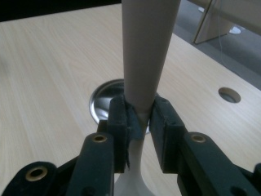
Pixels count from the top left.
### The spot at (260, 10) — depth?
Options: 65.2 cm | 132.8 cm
132.8 cm

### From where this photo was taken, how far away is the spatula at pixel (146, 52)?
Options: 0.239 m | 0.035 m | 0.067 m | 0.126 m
0.067 m

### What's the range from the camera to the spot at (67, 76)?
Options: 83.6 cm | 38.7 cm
38.7 cm

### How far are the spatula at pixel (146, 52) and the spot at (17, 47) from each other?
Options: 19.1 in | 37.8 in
19.1 in

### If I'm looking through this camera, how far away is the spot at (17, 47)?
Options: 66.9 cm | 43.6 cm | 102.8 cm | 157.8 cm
43.6 cm

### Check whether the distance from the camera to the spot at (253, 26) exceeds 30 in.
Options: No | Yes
Yes

